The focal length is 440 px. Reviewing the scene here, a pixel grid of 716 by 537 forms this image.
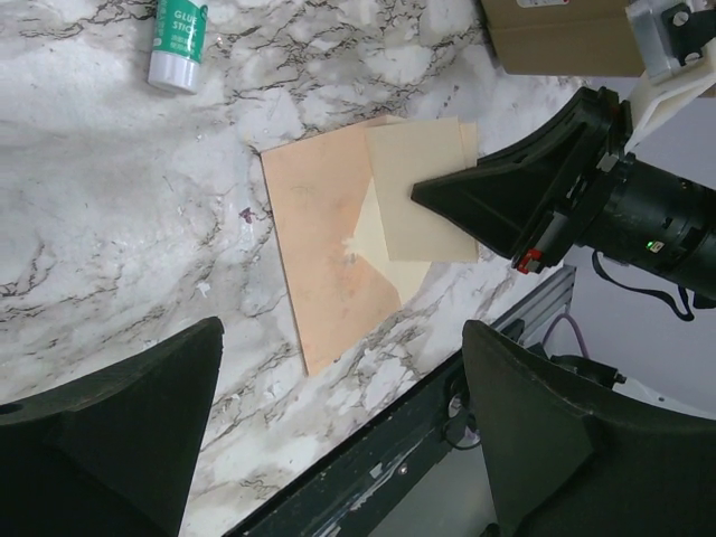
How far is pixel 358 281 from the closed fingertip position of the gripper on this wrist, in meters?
0.18

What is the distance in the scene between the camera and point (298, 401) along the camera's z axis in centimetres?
31.6

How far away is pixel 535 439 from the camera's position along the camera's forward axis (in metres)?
0.09

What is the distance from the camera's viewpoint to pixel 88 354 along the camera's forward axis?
0.20m

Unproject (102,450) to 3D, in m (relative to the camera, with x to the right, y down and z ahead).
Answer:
(-0.048, 0.032, 0.080)

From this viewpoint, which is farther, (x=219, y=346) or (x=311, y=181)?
(x=311, y=181)

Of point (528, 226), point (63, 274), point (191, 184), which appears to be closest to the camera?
point (63, 274)

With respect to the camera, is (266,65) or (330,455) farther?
(330,455)

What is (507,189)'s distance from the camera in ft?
0.89

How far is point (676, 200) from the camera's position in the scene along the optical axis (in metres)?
0.24

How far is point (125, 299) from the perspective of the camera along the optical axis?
206mm

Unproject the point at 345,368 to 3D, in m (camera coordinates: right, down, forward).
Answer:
(-0.013, 0.075, 0.349)

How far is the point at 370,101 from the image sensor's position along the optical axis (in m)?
0.30

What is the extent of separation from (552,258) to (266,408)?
0.681 ft

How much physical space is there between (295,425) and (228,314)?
0.11 metres

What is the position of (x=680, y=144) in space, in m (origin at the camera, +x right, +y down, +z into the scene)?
(0.447, -0.181, 0.607)

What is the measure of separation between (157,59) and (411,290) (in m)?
0.27

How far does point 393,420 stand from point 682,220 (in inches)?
11.64

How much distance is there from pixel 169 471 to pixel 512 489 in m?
0.08

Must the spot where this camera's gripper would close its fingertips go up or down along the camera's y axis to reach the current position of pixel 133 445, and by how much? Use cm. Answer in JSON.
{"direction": "down", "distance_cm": 1.7}

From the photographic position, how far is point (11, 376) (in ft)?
0.59

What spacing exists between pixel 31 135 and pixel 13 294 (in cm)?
6.3

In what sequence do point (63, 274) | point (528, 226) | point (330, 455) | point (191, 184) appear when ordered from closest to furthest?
point (63, 274), point (191, 184), point (528, 226), point (330, 455)

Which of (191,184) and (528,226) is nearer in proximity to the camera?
(191,184)

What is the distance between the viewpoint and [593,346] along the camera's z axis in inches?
30.56

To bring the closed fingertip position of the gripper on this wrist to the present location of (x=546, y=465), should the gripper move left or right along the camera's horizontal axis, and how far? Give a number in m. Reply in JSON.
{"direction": "right", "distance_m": 0.042}

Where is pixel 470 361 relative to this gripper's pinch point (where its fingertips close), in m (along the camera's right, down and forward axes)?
(0.041, 0.009, -0.011)
